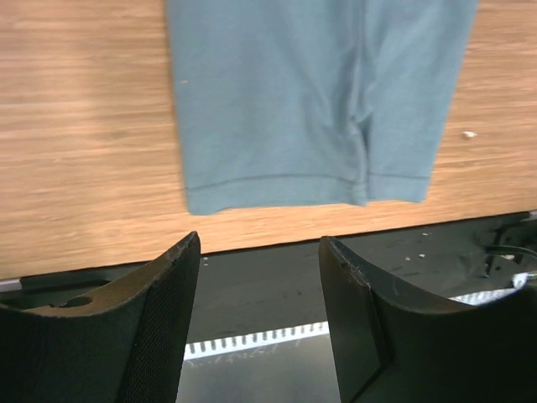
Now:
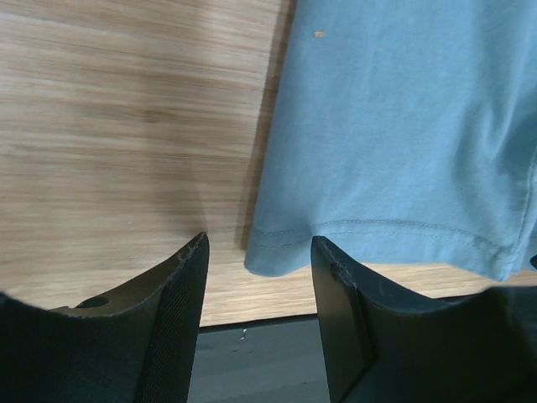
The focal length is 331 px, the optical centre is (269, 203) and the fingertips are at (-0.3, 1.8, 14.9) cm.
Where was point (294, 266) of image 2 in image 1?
[214, 208]
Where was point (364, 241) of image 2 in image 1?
[261, 189]
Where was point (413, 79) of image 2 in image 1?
[254, 90]
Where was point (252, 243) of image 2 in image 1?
[188, 196]
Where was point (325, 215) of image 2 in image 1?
[226, 176]
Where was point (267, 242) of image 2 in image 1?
[193, 194]
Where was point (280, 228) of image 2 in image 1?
[200, 185]
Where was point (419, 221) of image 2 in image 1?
[296, 173]
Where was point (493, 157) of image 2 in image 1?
[331, 124]
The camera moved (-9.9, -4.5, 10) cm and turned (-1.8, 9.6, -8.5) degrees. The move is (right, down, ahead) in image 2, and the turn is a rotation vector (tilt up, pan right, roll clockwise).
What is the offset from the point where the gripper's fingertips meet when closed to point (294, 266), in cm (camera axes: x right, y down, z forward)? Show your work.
In image 1: (214, 208)
Lens distortion: small
Without the rotation = (214, 208) rotated by (1.8, -9.6, 8.5) degrees = (156, 185)
Shift in x = 156 - 294 = -138 px
Pixels from centre = 156 - 269 = -113 px
Depth = (focal length * move right - pixels from centre * move ahead) / shift = (331 * (-9.9) - (-113) * 10) / (-138) = (-3276.9 - (-1130)) / (-138) = -2146.9 / (-138) = 15.6 cm
Right of the camera = (x - centre x) * depth / focal length = (294 - 269) * 15.6 / 331 = 1.2 cm
Down from the camera = (y - centre y) * depth / focal length = (266 - 203) * 15.6 / 331 = 3.0 cm
Offset = (right, down, depth) - fingertips = (1.2, 3.0, 15.6) - (-0.3, 1.8, 14.9) = (1.5, 1.2, 0.7) cm
Is that point where the fingertips would close? maybe
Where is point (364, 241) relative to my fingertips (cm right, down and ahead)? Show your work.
In image 1: (261, 189)
Lens distortion: small
Without the rotation = (261, 189) rotated by (1.8, -9.6, 8.5) degrees = (208, 173)
Shift in x = 208 - 364 = -156 px
Pixels from centre = 208 - 269 = -61 px
Depth = (focal length * move right - pixels from centre * move ahead) / shift = (331 * (-9.9) - (-61) * 10) / (-156) = (-3276.9 - (-610)) / (-156) = -2666.9 / (-156) = 17.1 cm
Right of the camera = (x - centre x) * depth / focal length = (364 - 269) * 17.1 / 331 = 4.9 cm
Down from the camera = (y - centre y) * depth / focal length = (241 - 203) * 17.1 / 331 = 2.0 cm
Offset = (right, down, depth) - fingertips = (4.9, 2.0, 17.1) - (-0.3, 1.8, 14.9) = (5.2, 0.2, 2.2) cm
Is that point where the fingertips would close? no
